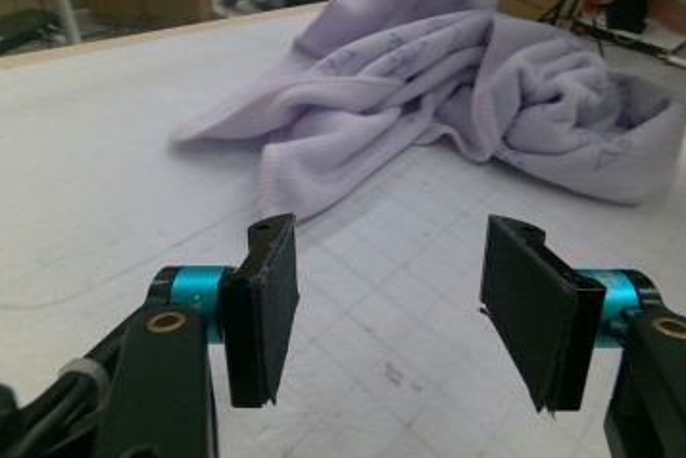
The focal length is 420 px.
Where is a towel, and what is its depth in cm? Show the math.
Pixel: (442, 102)
Endpoints: (203, 114), (668, 92)
Size in the image = sqrt((668 - 203)^2 + (114 - 92)^2) = 466 px
Real size: about 30.8 cm
Depth = focal length * real size / size in the image = 420 * 30.8 / 466 = 27.8 cm
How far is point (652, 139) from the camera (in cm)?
25.0
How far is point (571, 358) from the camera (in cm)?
7.0
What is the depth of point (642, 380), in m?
0.060
